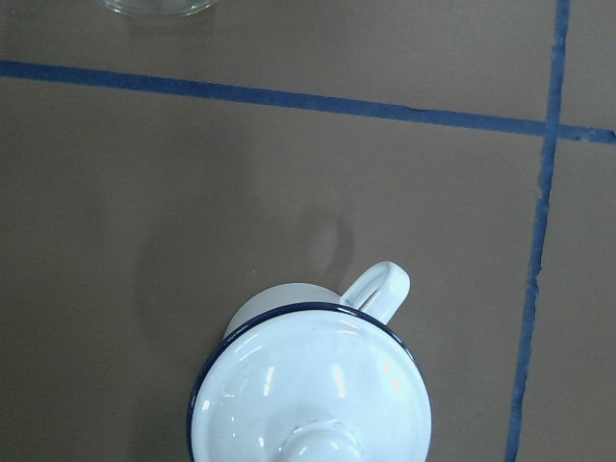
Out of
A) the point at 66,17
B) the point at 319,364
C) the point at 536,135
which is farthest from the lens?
the point at 536,135

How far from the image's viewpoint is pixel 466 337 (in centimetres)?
31.0

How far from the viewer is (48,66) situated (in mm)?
275

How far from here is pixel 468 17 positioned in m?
0.296

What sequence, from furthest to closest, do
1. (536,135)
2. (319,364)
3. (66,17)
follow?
(536,135) → (66,17) → (319,364)

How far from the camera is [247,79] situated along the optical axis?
0.286 metres

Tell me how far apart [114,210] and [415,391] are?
209 millimetres

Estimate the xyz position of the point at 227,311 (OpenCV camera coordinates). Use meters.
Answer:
(-0.053, 0.052, 0.294)

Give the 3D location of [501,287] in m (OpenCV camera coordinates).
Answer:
(0.134, 0.038, 0.310)

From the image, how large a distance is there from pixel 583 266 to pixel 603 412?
0.110m

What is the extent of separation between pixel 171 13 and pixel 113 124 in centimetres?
7.9

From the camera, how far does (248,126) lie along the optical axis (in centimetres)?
28.8

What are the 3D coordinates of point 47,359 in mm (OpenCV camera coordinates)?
(-167, 81, 285)

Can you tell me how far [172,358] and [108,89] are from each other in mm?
177

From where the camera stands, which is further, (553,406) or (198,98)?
(553,406)

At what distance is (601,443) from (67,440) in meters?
0.373

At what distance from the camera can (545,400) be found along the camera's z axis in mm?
318

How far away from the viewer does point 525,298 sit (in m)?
0.312

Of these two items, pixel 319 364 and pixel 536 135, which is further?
pixel 536 135

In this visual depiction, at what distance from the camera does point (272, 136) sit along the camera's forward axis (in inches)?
11.41

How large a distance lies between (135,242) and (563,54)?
0.313 metres

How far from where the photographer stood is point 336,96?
0.292m

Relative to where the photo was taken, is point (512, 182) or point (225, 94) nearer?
point (225, 94)
